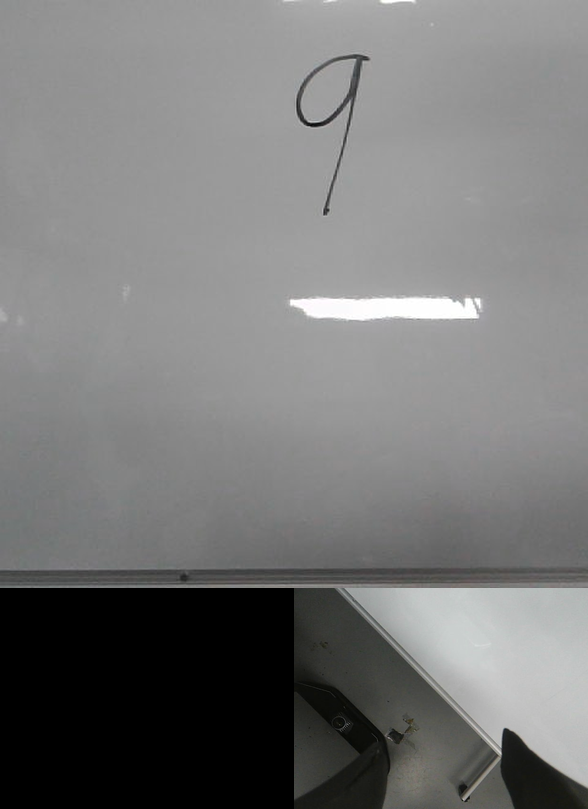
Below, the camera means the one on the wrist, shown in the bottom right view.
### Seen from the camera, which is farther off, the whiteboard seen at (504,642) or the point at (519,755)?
The whiteboard seen at (504,642)

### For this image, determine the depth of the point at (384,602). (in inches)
15.8 inches

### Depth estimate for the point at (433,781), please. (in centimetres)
108.6 centimetres

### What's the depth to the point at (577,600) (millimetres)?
254 millimetres

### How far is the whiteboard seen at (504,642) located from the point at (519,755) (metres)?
0.260 metres

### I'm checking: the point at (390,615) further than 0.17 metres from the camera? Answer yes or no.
Yes

